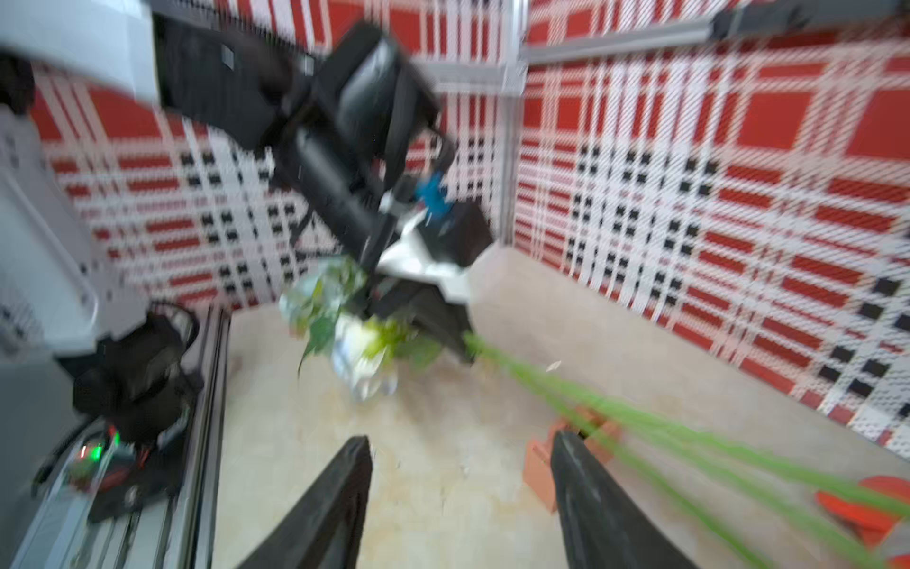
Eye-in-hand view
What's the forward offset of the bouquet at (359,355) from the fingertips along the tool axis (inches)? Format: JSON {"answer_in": 6.6}
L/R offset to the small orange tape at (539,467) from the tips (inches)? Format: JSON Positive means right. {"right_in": 3.2}
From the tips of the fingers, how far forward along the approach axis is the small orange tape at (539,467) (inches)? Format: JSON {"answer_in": 6.0}
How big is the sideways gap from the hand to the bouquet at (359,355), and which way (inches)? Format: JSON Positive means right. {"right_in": -3.6}
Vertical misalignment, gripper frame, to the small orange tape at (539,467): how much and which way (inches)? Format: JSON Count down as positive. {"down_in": 8.7}
